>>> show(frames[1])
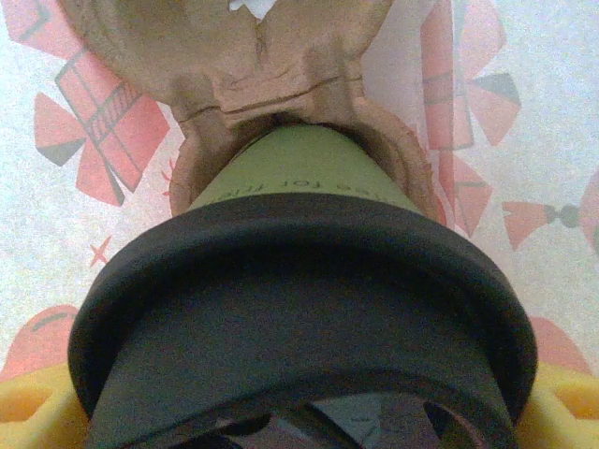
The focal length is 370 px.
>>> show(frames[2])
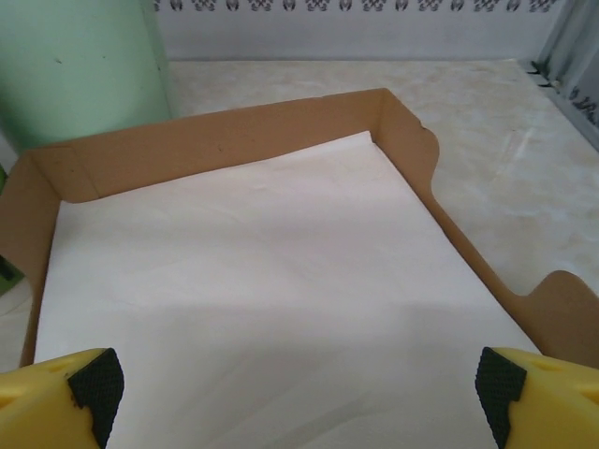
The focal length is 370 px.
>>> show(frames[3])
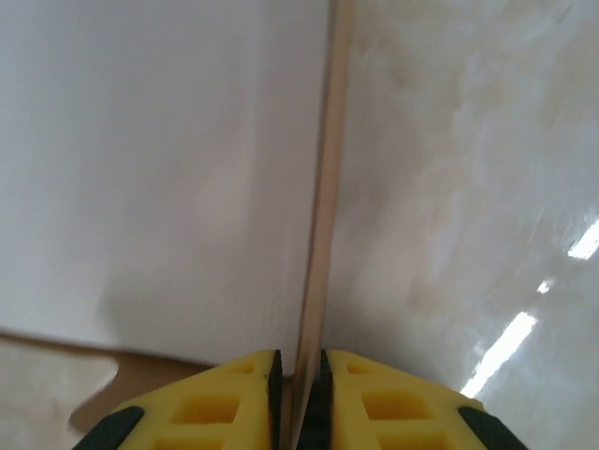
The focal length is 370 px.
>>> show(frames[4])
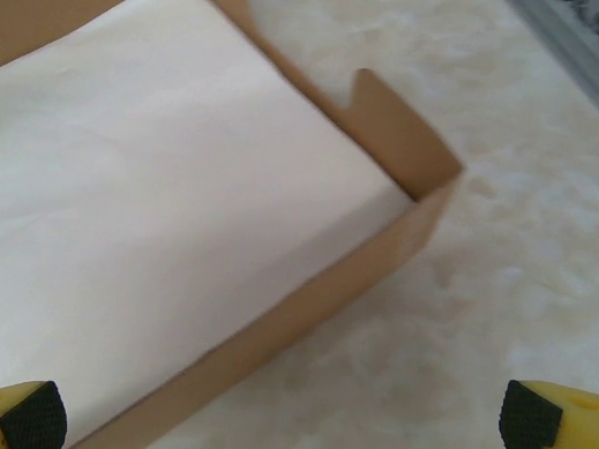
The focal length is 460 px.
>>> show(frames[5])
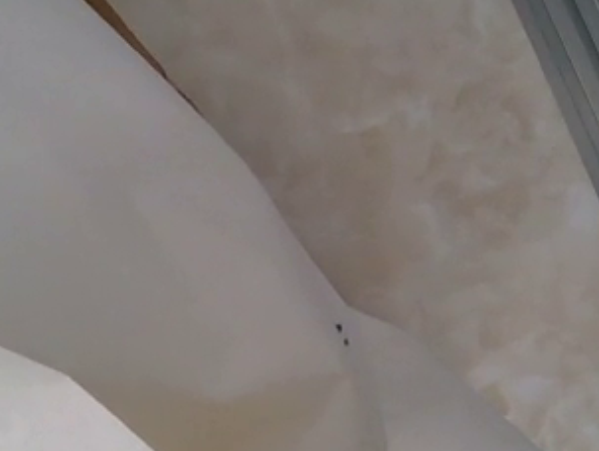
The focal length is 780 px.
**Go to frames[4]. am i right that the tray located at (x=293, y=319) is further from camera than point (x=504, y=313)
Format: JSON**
{"value": false}

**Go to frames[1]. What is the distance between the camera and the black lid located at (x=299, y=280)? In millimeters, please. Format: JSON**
{"value_mm": 54}

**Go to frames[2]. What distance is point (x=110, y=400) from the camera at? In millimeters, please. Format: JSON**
{"value_mm": 89}

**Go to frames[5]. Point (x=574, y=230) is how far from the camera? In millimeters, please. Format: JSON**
{"value_mm": 323}

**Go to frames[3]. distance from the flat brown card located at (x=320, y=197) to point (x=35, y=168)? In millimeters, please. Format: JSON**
{"value_mm": 115}

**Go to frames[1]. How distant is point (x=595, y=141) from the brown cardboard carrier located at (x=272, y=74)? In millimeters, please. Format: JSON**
{"value_mm": 150}

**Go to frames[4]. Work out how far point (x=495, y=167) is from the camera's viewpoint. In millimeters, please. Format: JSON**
{"value_mm": 221}

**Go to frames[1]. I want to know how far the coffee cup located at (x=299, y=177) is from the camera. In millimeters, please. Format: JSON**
{"value_mm": 73}

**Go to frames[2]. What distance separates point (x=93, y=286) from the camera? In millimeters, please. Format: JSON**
{"value_mm": 174}

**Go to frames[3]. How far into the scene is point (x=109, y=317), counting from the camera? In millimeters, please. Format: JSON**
{"value_mm": 151}

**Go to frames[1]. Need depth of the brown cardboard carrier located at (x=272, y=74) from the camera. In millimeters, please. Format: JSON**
{"value_mm": 134}

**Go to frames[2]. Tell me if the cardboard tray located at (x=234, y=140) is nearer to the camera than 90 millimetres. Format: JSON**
{"value": false}

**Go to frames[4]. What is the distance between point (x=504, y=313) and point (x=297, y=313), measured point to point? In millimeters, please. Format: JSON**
{"value_mm": 90}

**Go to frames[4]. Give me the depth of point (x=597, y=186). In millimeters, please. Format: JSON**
{"value_mm": 215}

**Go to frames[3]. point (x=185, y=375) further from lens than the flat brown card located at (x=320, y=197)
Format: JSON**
{"value": true}

